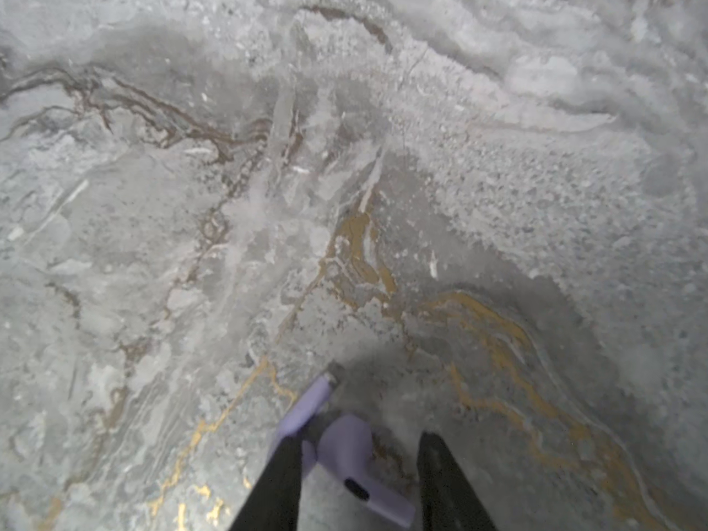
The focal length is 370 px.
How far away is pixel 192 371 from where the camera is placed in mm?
123

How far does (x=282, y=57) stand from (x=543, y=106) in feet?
0.313

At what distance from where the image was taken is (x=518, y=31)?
12.8cm

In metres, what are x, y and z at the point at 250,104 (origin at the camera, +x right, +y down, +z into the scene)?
(-0.038, -0.055, 0.134)

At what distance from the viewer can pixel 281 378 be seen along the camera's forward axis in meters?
0.120

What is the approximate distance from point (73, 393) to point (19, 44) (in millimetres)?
133

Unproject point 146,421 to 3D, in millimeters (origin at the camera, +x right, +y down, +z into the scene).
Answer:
(-66, 47, 123)

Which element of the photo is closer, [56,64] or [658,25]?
[658,25]

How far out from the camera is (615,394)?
0.359 feet

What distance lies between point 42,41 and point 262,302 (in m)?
0.137

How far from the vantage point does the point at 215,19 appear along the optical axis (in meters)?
0.140

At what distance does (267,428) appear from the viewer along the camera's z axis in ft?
0.389

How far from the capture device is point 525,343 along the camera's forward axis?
114 mm

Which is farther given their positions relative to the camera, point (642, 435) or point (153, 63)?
point (153, 63)

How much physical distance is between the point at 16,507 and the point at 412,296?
0.141 metres

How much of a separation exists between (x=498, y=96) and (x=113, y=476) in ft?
0.565

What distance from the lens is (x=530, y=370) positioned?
11.3 cm

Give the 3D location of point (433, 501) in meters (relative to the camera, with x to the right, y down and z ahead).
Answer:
(0.018, 0.049, 0.085)

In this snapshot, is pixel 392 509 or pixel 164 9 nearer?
pixel 392 509

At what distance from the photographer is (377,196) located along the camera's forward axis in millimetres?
125

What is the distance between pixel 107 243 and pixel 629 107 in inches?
7.30
